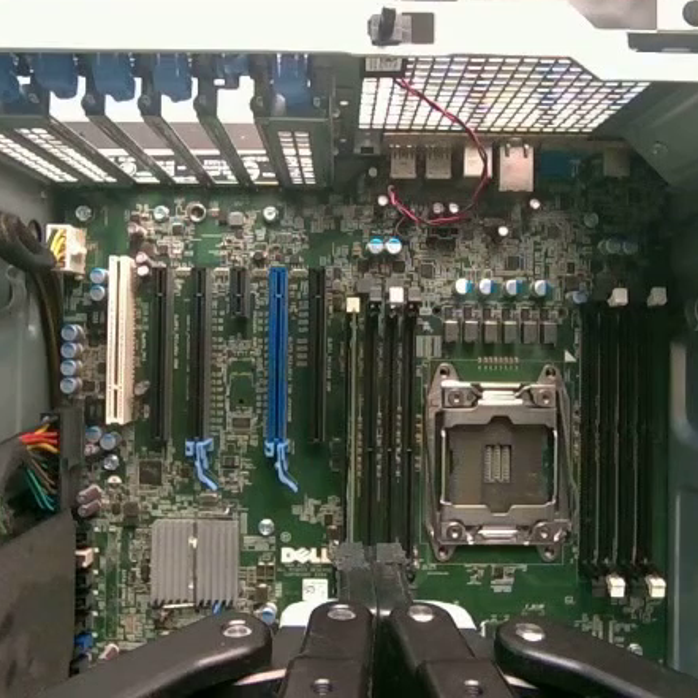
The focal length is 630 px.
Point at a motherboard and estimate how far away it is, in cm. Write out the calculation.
Pixel: (309, 372)
Opposite edges: (85, 408), (664, 403)
Size in pixels = √((664 - 85)² + (408 - 403)²) = 579 px
Actual size ≈ 30.8 cm
Distance = focal length × actual size / size in pixels = 630 × 30.8 / 579 = 33.5 cm
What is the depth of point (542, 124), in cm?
28.7
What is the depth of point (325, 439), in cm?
33.1
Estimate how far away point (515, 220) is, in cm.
33.4
